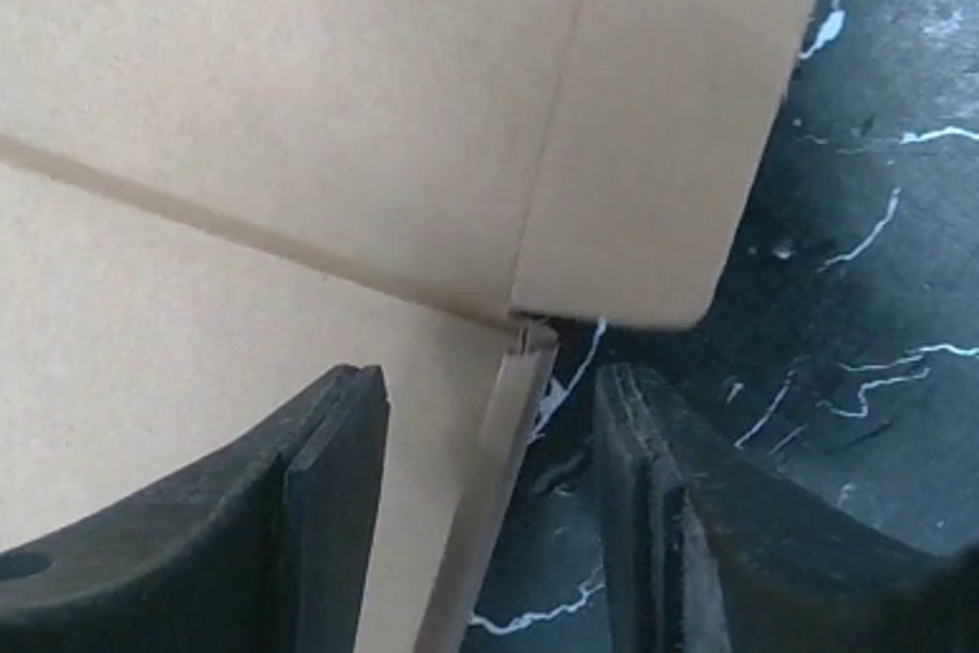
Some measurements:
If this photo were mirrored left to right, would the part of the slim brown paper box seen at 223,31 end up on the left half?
no
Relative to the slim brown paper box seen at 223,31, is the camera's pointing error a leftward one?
no
